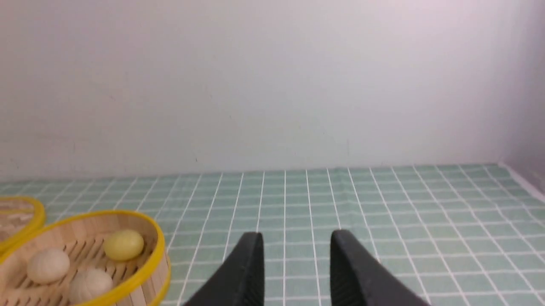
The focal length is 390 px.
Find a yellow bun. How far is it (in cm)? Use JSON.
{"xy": [124, 242], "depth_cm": 55.4}
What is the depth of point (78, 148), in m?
0.85
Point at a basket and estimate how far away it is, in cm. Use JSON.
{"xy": [141, 274], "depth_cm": 48.8}
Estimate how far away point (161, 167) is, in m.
0.87
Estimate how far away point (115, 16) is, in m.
0.72
